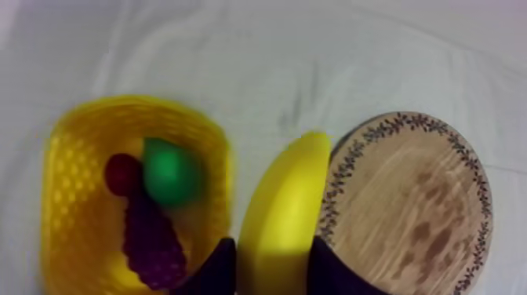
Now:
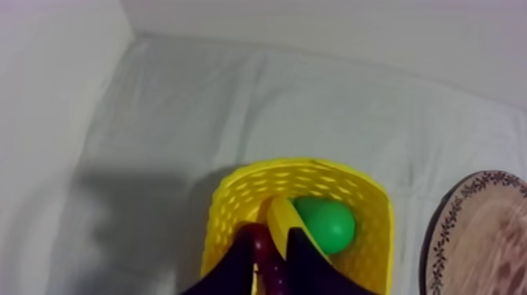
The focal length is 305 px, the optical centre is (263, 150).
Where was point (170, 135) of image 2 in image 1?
[46, 80]
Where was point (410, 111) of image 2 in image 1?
[306, 40]
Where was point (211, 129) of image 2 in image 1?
[81, 70]
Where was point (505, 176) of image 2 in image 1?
[428, 120]
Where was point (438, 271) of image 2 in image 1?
[328, 228]
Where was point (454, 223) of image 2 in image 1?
[351, 172]
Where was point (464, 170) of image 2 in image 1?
[372, 110]
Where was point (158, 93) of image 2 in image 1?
[40, 40]
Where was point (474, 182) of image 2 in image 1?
[383, 124]
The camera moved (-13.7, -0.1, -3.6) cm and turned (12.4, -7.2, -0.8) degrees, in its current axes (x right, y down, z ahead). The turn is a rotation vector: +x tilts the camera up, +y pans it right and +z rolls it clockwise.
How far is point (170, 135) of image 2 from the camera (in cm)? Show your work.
Match in image 1: (46, 80)
Lens distortion: too large to triangulate
Depth ~ 45.8 cm
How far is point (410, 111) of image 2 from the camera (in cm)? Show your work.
Match in image 1: (306, 40)
Lens distortion: too large to triangulate
Depth ~ 49.0 cm
